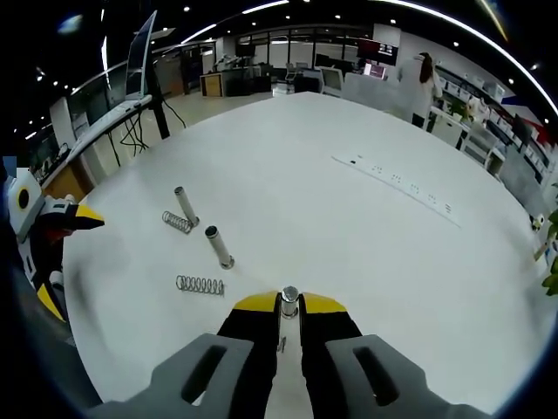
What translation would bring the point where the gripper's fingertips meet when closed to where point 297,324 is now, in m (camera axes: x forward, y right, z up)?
(0.022, 0.006, -0.039)

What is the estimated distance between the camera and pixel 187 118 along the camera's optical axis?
9.155 ft

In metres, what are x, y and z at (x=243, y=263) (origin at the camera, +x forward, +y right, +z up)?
(0.190, -0.046, -0.053)

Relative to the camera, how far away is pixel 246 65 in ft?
12.141

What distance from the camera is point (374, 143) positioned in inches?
16.17

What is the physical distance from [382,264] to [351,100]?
1.021m

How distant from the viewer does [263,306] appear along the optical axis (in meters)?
0.089

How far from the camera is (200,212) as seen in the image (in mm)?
237

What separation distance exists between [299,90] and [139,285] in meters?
4.690

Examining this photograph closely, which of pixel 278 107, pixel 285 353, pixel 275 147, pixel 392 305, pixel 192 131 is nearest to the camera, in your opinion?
pixel 285 353

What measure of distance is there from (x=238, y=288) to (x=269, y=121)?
45.3 centimetres

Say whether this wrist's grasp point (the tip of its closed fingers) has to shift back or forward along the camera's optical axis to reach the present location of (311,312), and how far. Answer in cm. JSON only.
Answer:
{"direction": "back", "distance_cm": 4.1}

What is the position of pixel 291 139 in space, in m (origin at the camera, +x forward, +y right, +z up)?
(0.394, 0.012, 0.168)

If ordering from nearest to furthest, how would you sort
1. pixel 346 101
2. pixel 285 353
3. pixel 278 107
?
pixel 285 353 → pixel 278 107 → pixel 346 101

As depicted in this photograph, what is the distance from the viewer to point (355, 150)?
0.373m

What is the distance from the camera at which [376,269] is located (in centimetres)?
18.5

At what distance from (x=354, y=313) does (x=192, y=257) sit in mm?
185

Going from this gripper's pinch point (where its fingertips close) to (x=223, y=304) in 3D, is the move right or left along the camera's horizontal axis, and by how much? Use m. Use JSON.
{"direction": "left", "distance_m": 0.065}

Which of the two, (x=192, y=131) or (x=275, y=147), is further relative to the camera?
(x=192, y=131)

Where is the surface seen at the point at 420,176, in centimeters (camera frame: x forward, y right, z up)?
(32.4, 29.6, 8.2)

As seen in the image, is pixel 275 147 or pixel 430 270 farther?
pixel 275 147

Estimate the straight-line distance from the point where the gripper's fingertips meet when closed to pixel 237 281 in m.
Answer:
0.074

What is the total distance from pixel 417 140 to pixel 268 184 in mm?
555

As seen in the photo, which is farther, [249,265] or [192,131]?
[192,131]

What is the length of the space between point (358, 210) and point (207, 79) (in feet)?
17.762

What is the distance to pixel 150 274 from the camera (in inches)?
6.63

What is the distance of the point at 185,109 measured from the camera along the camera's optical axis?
3318 mm
